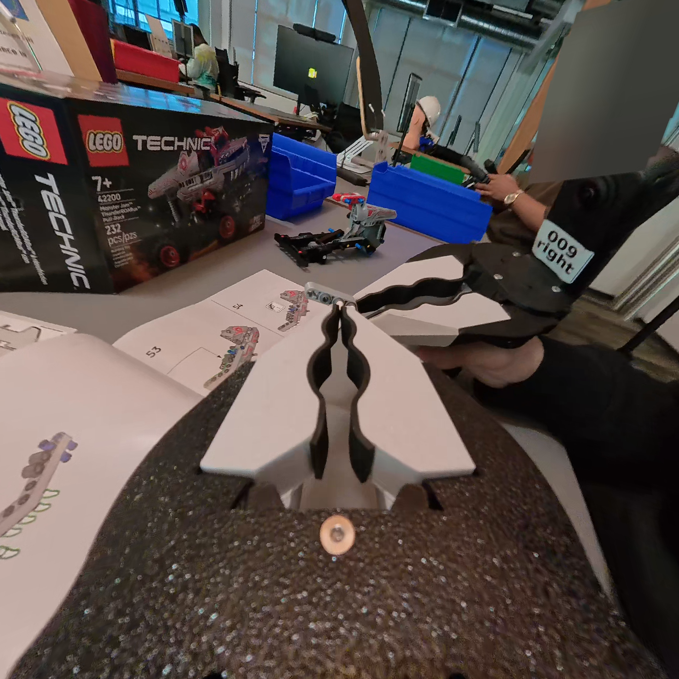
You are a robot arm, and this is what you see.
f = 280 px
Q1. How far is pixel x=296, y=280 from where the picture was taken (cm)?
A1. 36.0

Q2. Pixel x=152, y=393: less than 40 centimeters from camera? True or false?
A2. true

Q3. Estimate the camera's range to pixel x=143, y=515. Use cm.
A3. 5.6

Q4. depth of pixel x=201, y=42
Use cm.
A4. 366.1

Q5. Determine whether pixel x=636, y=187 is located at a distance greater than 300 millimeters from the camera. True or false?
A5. false

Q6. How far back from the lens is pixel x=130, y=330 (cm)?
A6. 23.0

